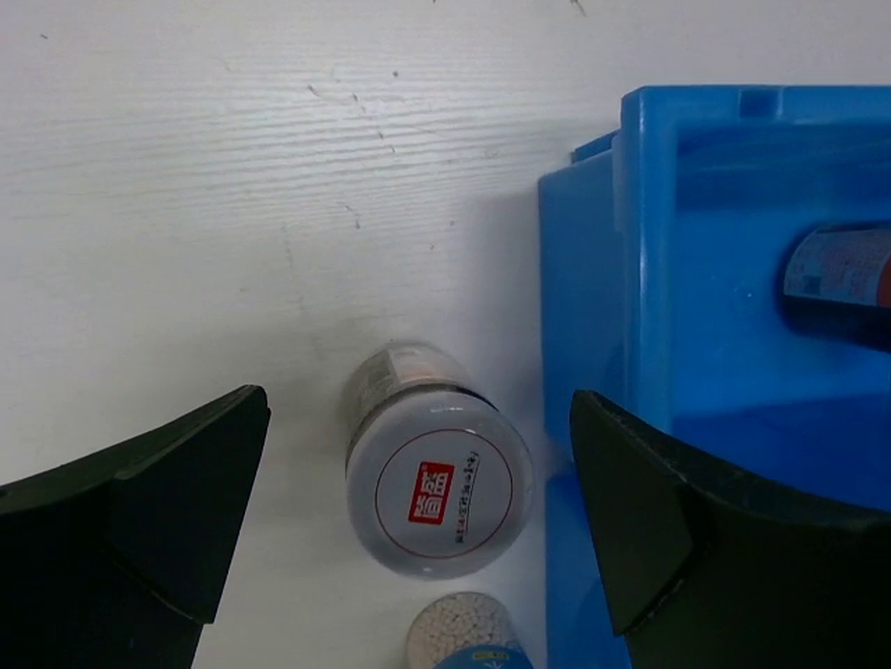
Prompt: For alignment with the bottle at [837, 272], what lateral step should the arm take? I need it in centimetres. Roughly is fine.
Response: right: 19

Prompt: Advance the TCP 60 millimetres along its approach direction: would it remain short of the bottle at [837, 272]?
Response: Yes.

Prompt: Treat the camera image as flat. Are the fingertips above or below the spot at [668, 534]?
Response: Above.

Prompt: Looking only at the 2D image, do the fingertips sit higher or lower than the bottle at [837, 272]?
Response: Lower.

